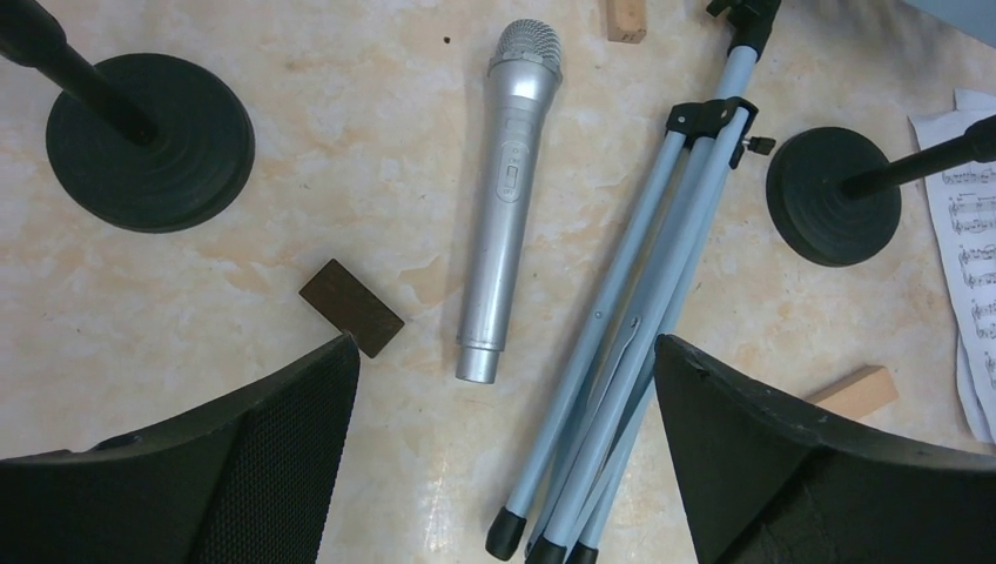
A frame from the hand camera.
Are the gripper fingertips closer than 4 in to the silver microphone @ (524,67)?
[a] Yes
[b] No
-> [b] No
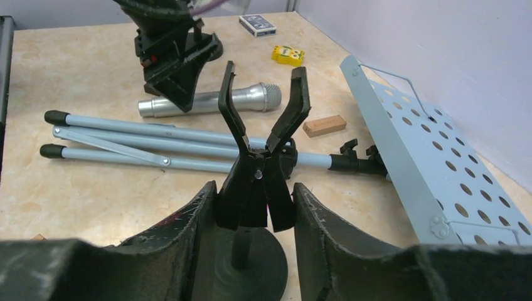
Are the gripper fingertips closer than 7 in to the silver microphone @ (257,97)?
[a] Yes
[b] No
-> [b] No
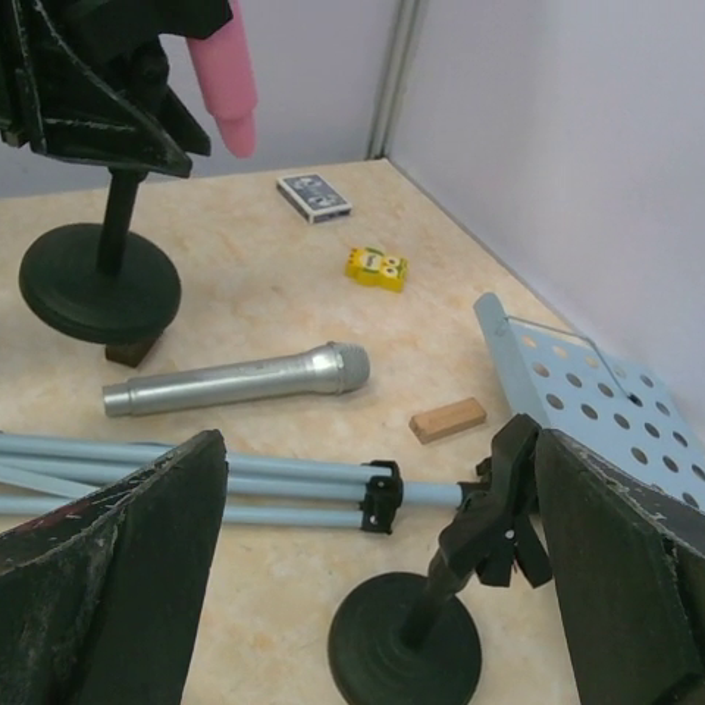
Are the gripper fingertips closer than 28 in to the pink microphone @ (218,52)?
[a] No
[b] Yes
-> [b] Yes
